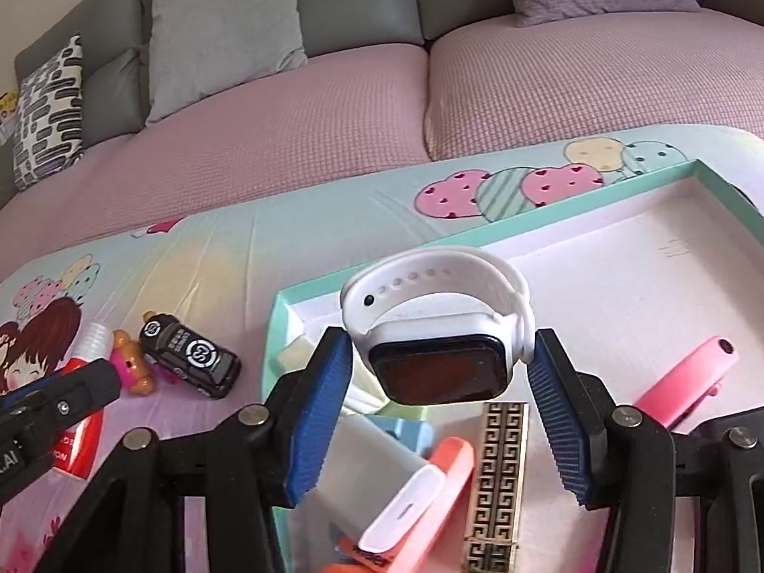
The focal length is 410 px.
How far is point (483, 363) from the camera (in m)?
0.104
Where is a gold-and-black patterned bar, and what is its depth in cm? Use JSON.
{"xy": [495, 486], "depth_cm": 14.2}
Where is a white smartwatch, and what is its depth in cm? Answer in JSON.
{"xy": [442, 332], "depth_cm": 10.2}
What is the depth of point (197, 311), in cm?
28.0
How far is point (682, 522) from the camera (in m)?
0.118
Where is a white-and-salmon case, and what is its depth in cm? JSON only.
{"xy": [421, 506], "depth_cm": 12.9}
